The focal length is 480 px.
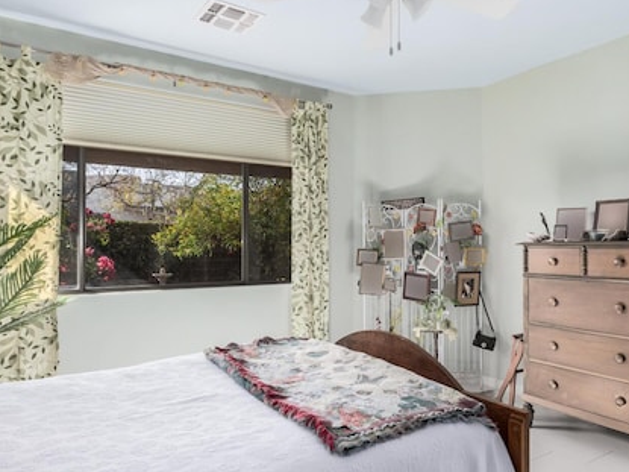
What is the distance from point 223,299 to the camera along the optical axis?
12.6 ft

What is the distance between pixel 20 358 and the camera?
301 centimetres

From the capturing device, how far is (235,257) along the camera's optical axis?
13.0 feet

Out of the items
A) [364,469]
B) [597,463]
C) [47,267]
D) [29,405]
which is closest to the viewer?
[364,469]

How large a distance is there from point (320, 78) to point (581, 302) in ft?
8.65

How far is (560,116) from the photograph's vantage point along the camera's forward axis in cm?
352

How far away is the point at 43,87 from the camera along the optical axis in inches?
124

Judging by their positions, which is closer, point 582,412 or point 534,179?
point 582,412

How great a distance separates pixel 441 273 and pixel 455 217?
50 cm

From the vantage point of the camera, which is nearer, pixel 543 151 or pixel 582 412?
pixel 582 412

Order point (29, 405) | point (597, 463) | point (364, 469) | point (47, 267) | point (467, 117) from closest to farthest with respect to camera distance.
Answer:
point (364, 469)
point (29, 405)
point (597, 463)
point (47, 267)
point (467, 117)

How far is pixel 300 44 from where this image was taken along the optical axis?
3353 millimetres

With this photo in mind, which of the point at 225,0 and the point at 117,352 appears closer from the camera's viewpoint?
the point at 225,0

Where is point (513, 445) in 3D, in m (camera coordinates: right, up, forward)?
(0.65, -0.68, 1.51)

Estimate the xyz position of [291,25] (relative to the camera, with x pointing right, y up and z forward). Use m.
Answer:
(-0.14, 1.34, 3.05)

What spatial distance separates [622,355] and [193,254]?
297cm

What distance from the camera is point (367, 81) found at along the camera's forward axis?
4.09 meters

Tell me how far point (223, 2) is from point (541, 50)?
2.24 metres

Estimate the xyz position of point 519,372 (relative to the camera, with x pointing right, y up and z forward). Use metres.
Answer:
(1.57, -1.04, 3.55)

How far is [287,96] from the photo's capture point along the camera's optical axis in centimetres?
412

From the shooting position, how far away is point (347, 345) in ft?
7.92

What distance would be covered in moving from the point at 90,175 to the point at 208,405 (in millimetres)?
2349

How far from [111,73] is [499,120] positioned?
305cm
